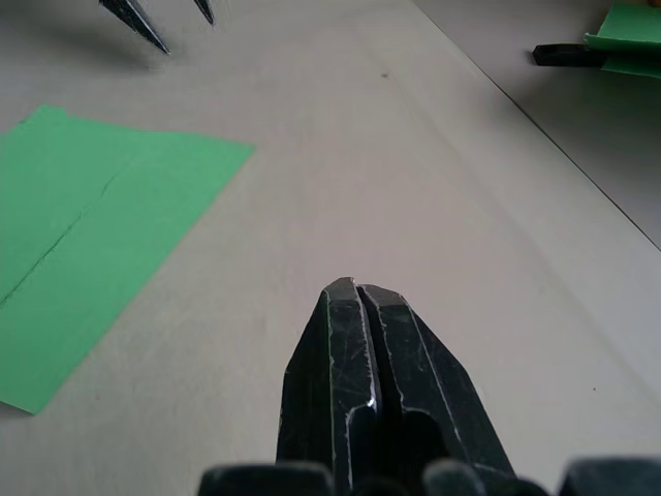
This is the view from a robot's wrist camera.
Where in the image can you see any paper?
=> (x=94, y=238)
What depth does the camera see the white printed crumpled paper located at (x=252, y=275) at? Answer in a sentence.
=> I'd need a view that shows the white printed crumpled paper, and this one doesn't.
